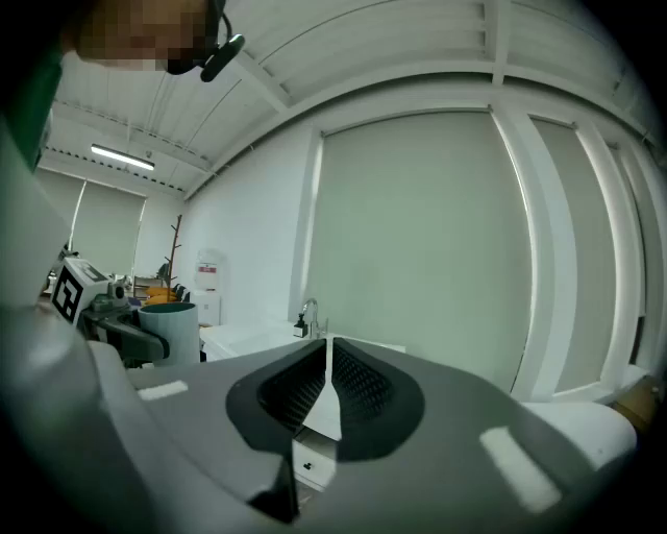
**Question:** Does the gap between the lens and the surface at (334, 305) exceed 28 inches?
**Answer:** yes

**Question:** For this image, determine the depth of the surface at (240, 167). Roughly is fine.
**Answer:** 71 inches

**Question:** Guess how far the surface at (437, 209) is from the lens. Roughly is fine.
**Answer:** 34 inches

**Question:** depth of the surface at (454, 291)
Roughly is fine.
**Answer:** 30 inches

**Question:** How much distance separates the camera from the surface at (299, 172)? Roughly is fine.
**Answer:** 48 inches

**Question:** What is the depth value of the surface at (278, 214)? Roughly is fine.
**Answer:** 50 inches

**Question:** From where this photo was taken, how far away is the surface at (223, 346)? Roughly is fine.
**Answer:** 27 inches

